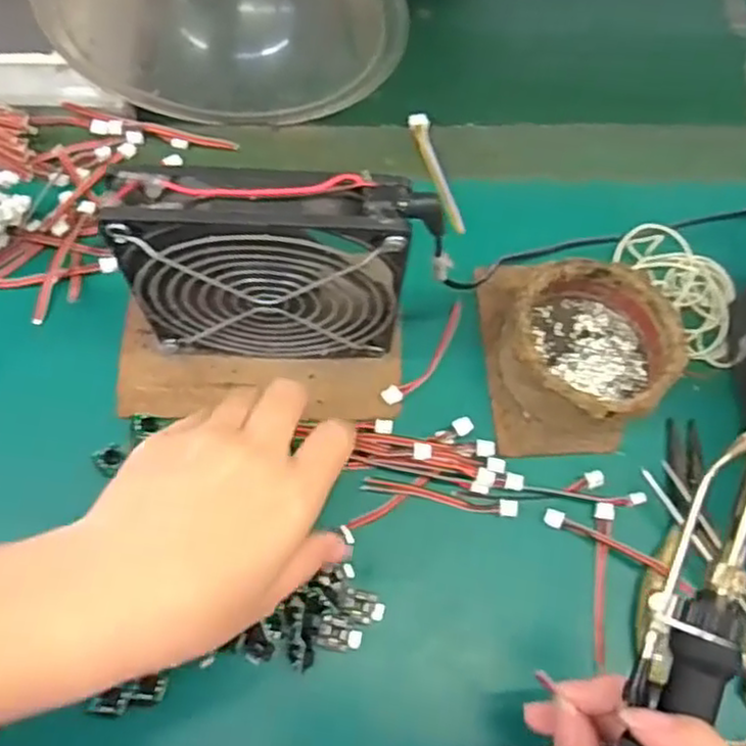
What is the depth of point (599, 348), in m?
0.351
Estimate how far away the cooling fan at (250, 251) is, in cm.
32.9
